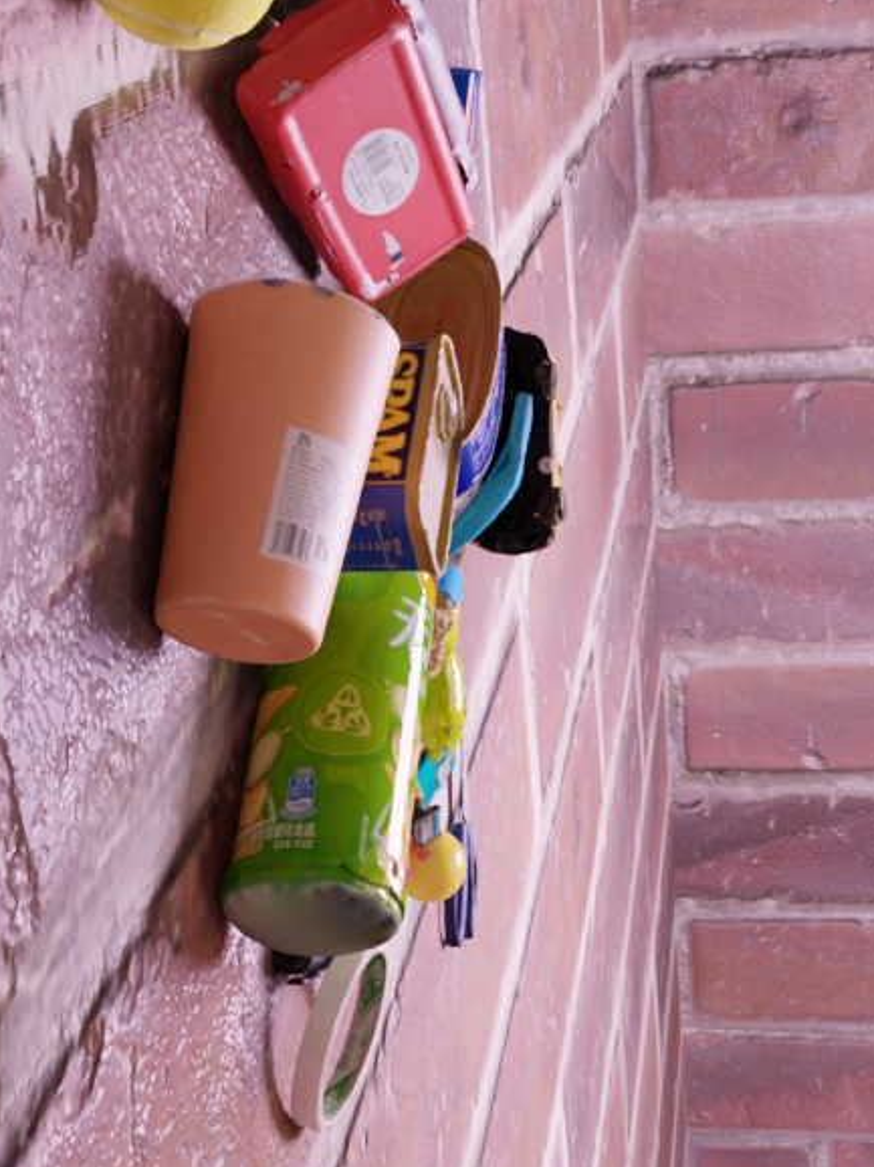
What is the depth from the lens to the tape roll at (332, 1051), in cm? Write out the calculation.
Edge pixels: (367, 950), (312, 1130)
Real size parallel to the image plane ≈ 8.3 cm
Size in pixels = √((367 − 312)² + (1130 − 950)²) = 188 px
Focal length ≈ 1850 px
Depth = focal length × real size / size in pixels = 1850 × 8.3 / 188 = 81.7 cm
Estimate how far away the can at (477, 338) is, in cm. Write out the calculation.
Edge pixels: (400, 283), (481, 481)
Real size parallel to the image plane ≈ 11.2 cm
Size in pixels = √((481 − 400)² + (481 − 283)²) = 214 px
Depth = focal length × real size / size in pixels = 1850 × 11.2 / 214 = 96.8 cm
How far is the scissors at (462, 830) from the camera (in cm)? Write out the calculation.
Edge pixels: (460, 746), (455, 946)
Real size parallel to the image plane ≈ 12.9 cm
Size in pixels = √((460 − 455)² + (946 − 746)²) = 200 px
Depth = focal length × real size / size in pixels = 1850 × 12.9 / 200 = 119.3 cm
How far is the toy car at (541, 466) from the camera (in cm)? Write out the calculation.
Edge pixels: (541, 337), (509, 556)
Real size parallel to the image plane ≈ 14.8 cm
Size in pixels = √((541 − 509)² + (556 − 337)²) = 221 px
Depth = focal length × real size / size in pixels = 1850 × 14.8 / 221 = 123.9 cm
